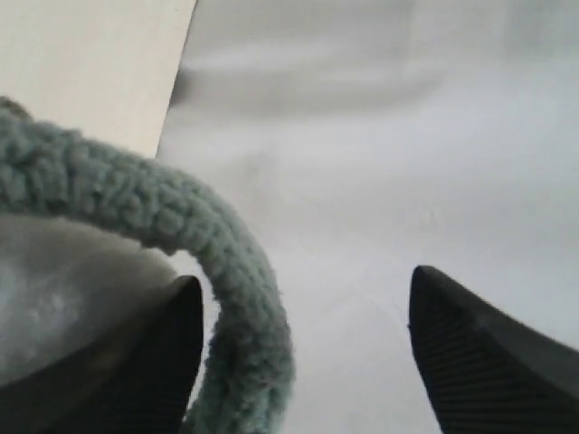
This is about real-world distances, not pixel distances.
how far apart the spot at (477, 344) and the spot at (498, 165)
29.7 centimeters
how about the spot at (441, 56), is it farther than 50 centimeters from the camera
nope
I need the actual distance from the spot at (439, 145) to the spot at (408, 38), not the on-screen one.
9.9 centimeters
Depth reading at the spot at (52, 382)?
6.8 centimeters
